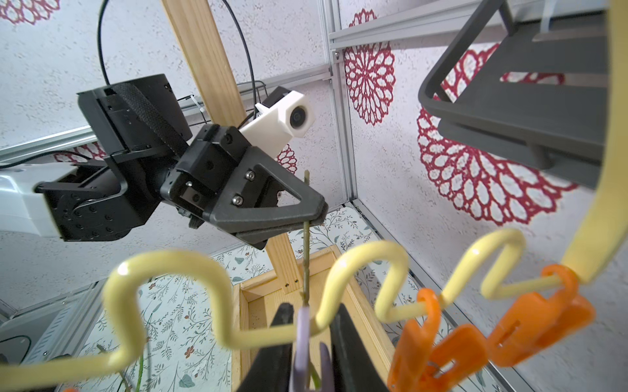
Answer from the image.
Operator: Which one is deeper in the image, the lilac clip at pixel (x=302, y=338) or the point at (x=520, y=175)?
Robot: The point at (x=520, y=175)
